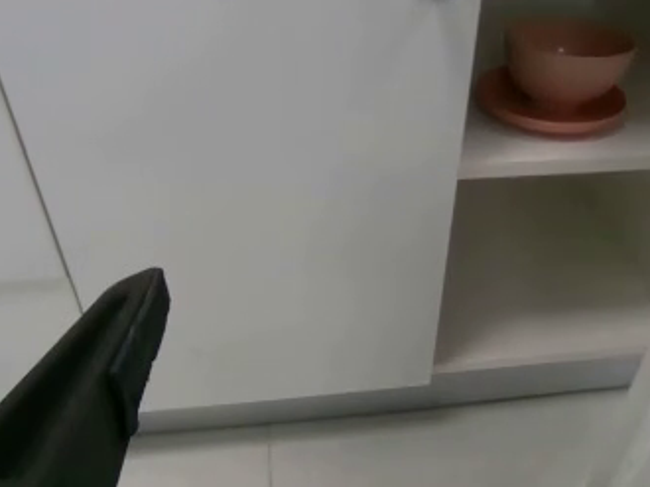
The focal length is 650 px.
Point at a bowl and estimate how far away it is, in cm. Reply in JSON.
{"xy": [585, 62], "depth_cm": 67.2}
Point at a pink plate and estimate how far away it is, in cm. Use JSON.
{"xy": [585, 121], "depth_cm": 69.5}
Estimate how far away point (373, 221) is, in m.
0.63
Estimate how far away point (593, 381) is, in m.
0.92
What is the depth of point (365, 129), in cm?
57.0
